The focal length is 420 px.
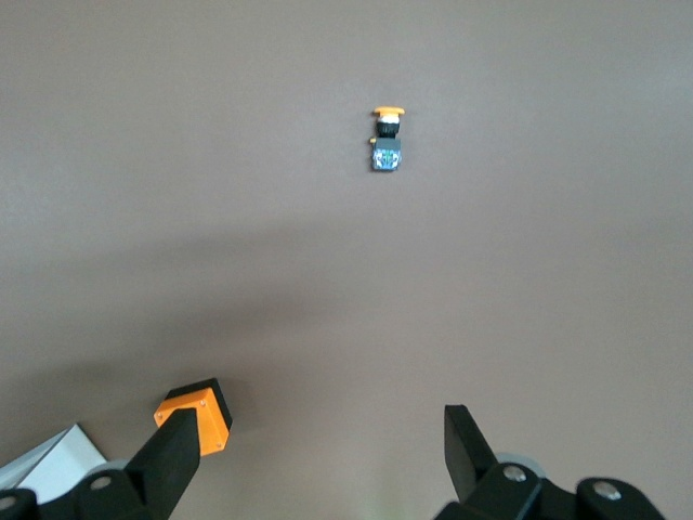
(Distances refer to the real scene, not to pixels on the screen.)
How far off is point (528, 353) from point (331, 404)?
1.011 feet

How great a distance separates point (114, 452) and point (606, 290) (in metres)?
0.770

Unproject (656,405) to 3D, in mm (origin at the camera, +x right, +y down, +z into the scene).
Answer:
(497, 233, 670)

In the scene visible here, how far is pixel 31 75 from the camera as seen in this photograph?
0.508 meters

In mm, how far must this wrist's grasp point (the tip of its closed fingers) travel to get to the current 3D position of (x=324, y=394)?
478

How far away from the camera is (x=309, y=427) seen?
630 millimetres

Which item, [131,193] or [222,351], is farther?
[222,351]

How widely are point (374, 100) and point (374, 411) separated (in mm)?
445

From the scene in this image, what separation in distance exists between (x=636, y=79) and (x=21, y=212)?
0.837 m

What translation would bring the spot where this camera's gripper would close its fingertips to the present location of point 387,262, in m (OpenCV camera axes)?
(0.064, -0.058, 0.425)

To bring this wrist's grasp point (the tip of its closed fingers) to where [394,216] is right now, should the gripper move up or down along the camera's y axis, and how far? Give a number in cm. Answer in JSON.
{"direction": "up", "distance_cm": 12.2}

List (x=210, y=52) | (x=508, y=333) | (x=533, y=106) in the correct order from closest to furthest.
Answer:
(x=210, y=52), (x=533, y=106), (x=508, y=333)

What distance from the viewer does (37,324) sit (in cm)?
56.8

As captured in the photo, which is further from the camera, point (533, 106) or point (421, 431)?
point (421, 431)

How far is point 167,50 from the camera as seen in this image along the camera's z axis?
0.514 m

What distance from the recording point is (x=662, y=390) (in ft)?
2.182

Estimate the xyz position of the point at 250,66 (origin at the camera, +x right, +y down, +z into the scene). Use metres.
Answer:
(-0.124, -0.246, 0.525)

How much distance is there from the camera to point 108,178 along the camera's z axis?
539 mm

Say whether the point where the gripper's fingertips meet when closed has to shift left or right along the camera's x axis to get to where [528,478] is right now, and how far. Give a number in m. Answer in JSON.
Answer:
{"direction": "right", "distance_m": 0.054}

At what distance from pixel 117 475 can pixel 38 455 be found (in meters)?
0.609

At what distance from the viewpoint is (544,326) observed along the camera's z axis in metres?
0.627

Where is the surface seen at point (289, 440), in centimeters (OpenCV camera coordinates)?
(-9.0, 27.0, 63.2)

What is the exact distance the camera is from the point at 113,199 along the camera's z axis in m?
0.544

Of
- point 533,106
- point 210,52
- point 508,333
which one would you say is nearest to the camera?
point 210,52

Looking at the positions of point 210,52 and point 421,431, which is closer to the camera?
point 210,52

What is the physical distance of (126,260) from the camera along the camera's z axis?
22.09 inches

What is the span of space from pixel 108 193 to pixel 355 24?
385 mm
